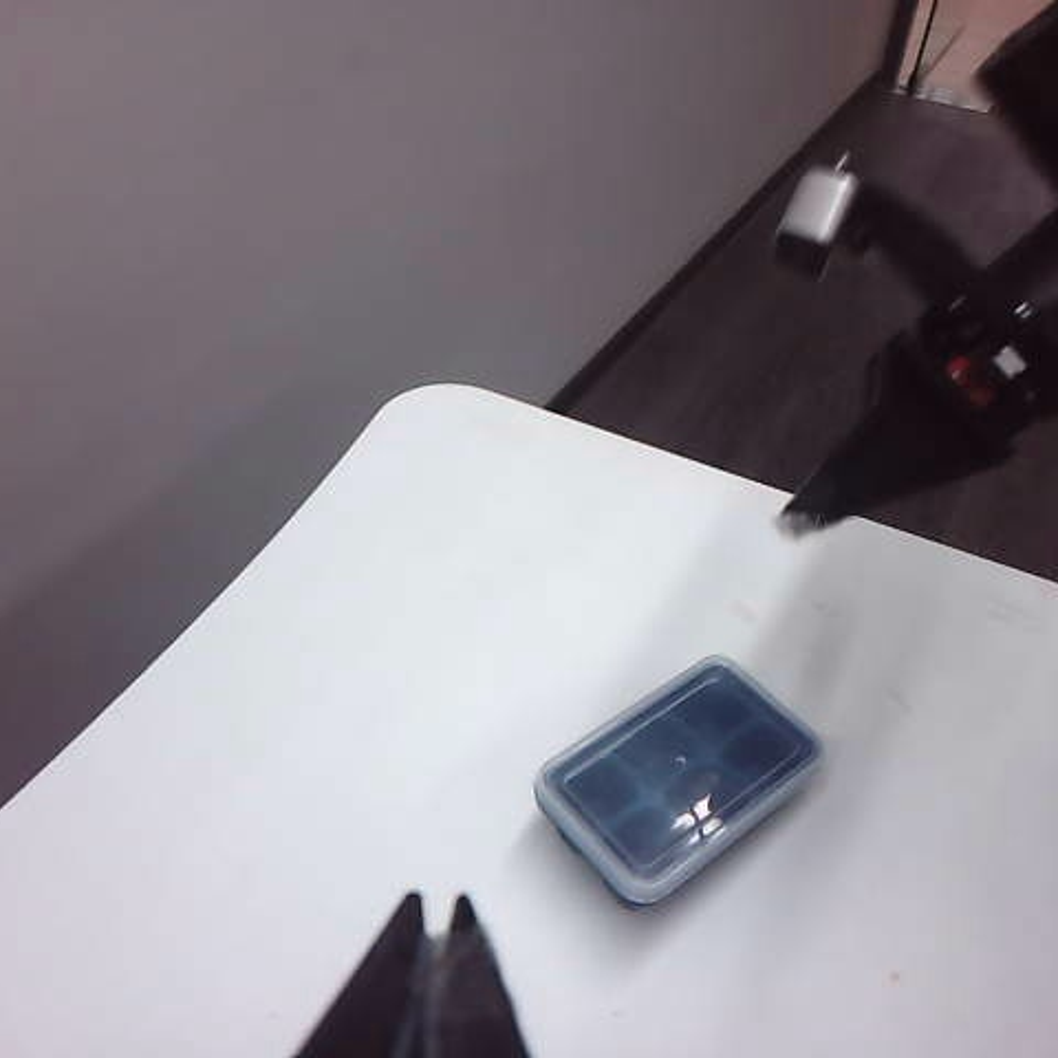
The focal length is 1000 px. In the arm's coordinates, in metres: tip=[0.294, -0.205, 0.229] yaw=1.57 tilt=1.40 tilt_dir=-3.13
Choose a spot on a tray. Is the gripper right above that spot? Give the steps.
Tray: at (682, 776)
Where the gripper would land: below the image
Offset right in the image: about 0.057 m
Offset up in the image: about 0.207 m
Image right, in the arm's axes = (cos(yaw), sin(yaw)) = (cos(1.57), sin(1.57)) = (0.001, 1.000)
Image up, in the arm's axes = (-sin(yaw), cos(yaw)) = (-1.000, 0.001)
Move = offset right * image right + offset up * image up = 0.057 * (0.001, 1.000) + 0.207 * (-1.000, 0.001) = (-0.207, 0.057) m
Target = tip + move = (0.294, -0.205) + (-0.207, 0.057) = (0.087, -0.148) m
Distance to move = sqrt((-0.207)^2 + 0.057^2) = 0.215 m
Lined up (within 0.02 m)? 0.215 >= 0.02, so no
